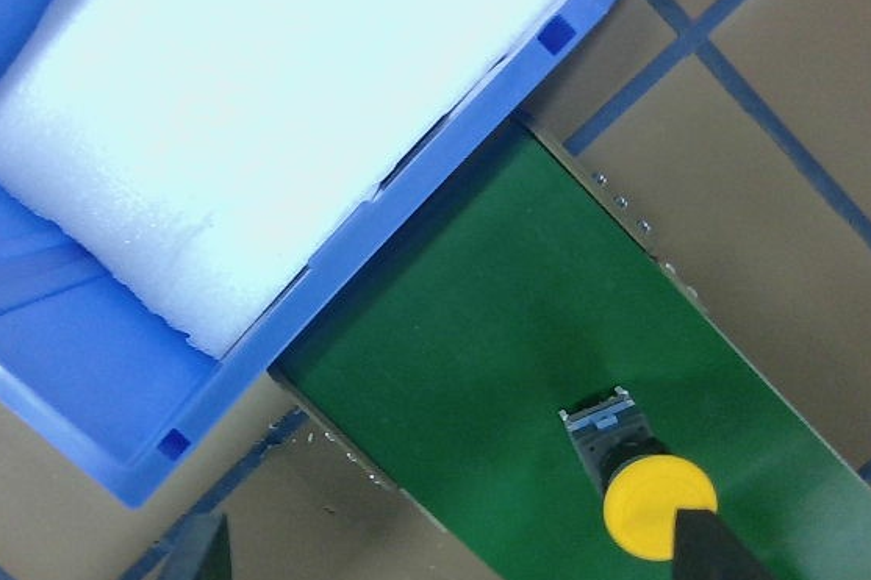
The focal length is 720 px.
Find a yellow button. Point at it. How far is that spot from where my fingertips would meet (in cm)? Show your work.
Where the fingertips would meet: pixel (444, 528), depth ≈ 16.0 cm
Yellow button: pixel (657, 485), depth ≈ 23.3 cm
Ahead = object depth − fingertip depth = 23.3 − 16.0 = 7.3 cm
Right of the fingertips ≈ 7.4 cm
Down from the fingertips ≈ 1.3 cm
Total distance = √(ahead² + right² + down²) = √(7.3² + 7.4² + 1.3²) = 10.5 cm
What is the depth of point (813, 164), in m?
0.365
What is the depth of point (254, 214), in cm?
34.2
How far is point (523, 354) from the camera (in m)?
0.303
